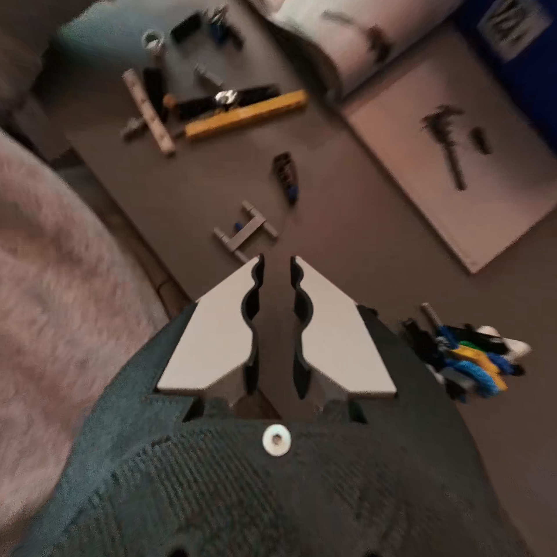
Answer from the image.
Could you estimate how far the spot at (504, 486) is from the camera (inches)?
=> About 7.7 in.
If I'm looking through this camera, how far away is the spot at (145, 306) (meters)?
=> About 0.160 m.
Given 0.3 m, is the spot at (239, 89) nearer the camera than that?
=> Yes.
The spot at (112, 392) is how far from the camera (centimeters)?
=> About 6.2 cm.
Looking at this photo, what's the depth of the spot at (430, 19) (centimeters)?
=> About 17.9 cm.
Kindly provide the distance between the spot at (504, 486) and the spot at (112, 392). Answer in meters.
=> About 0.303 m.
